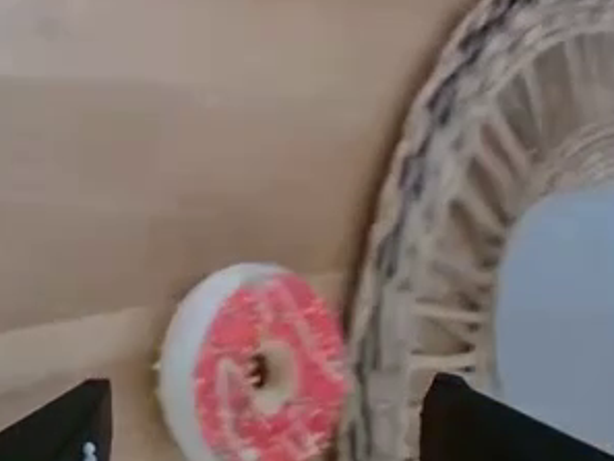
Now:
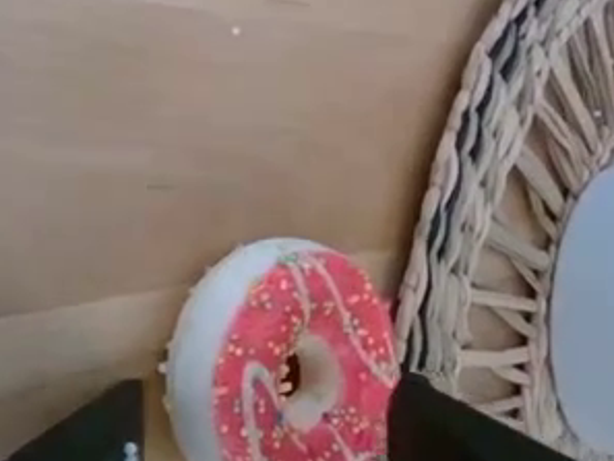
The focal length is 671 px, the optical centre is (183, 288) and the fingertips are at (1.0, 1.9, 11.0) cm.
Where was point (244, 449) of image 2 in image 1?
[220, 427]
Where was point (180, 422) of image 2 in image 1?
[169, 408]
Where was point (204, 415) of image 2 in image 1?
[187, 401]
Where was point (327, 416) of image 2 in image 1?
[288, 403]
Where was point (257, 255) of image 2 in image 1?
[229, 277]
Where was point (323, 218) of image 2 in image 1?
[286, 246]
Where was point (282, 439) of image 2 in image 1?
[250, 419]
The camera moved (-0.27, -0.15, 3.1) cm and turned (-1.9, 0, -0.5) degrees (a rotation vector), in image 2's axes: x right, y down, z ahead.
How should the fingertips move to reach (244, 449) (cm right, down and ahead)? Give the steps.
In image 1: (220, 427)
Lens distortion: small
Corrected for the turn = (220, 427) rotated by (1.9, 0, 0.5) degrees = (219, 404)
Parallax in y = 404 - 449 = -45 px
Pixels from centre = 404 - 288 = 116 px
Depth = (focal length * move down - pixels from centre * move ahead) / parallax = (671 * (-0.15) - 116 * 3.1) / (-45) = (-100.65 - 359.6) / (-45) = -460.25 / (-45) = 10.2 cm
Right of the camera = (x - centre x) * depth / focal length = (244 - 183) * 10.2 / 671 = 0.9 cm
Down from the camera = (y - centre y) * depth / focal length = (449 - 288) * 10.2 / 671 = 2.4 cm
From the fingertips = (right, down, depth) - fingertips = (0.9, 2.4, 10.2) - (1.0, 1.9, 11.0) = (-0.1, 0.5, -0.8) cm
Would the fingertips close on that exact spot? yes
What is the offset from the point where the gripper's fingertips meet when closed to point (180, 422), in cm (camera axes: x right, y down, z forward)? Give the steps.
In image 1: (169, 408)
Lens distortion: small
Corrected for the turn = (169, 408) rotated by (1.9, 0, 0.5) degrees = (168, 385)
Parallax in y = 385 - 422 = -37 px
Pixels from centre = 385 - 288 = 97 px
Depth = (focal length * move down - pixels from centre * move ahead) / parallax = (671 * (-0.15) - 97 * 3.1) / (-37) = (-100.65 - 300.7) / (-37) = -401.35 / (-37) = 10.8 cm
Right of the camera = (x - centre x) * depth / focal length = (180 - 183) * 10.8 / 671 = 0.0 cm
Down from the camera = (y - centre y) * depth / focal length = (422 - 288) * 10.8 / 671 = 2.2 cm
From the fingertips = (right, down, depth) - fingertips = (0.0, 2.2, 10.8) - (1.0, 1.9, 11.0) = (-1.0, 0.3, -0.2) cm
Would the fingertips close on that exact spot? yes
